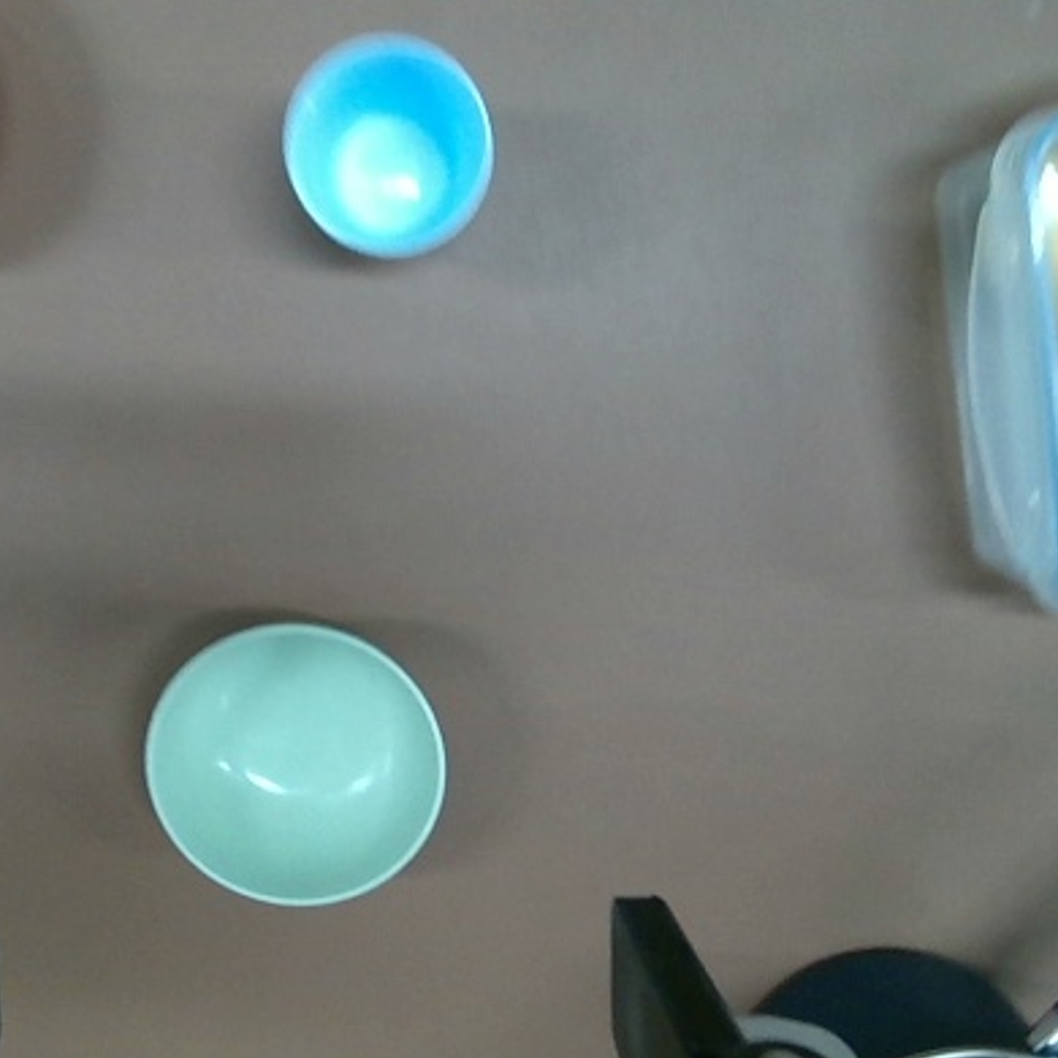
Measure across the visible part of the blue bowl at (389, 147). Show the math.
Actual span ≈ 8.1 cm
Edges: (283, 146), (492, 146)
Span in the image = 492 - 283 = 209 px
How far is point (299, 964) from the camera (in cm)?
54.9
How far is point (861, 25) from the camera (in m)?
0.45
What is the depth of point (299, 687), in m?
0.51
